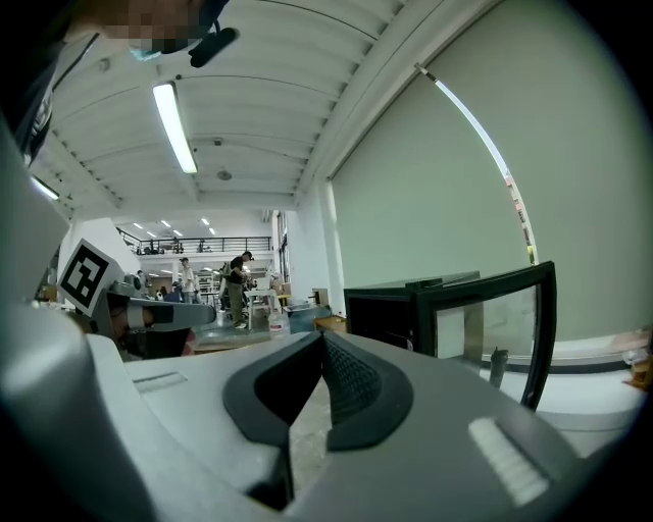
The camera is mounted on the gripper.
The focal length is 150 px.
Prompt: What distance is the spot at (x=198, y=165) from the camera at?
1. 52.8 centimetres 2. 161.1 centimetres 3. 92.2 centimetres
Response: 2.

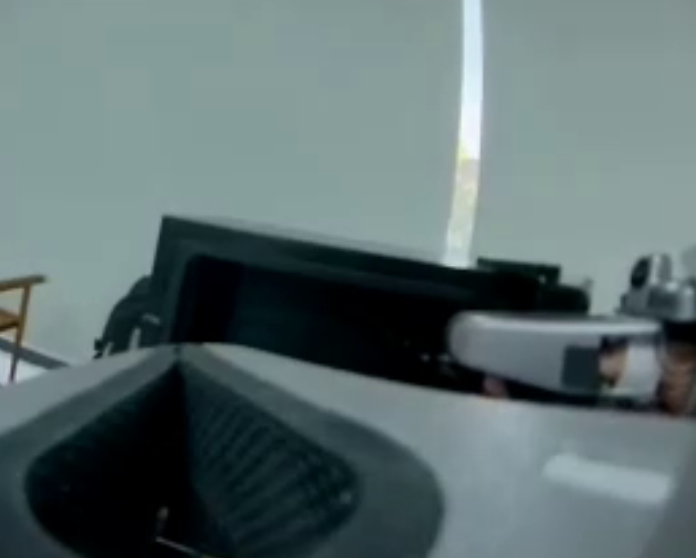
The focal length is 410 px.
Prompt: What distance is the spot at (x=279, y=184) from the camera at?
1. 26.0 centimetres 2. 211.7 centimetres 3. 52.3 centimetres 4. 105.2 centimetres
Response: 4.

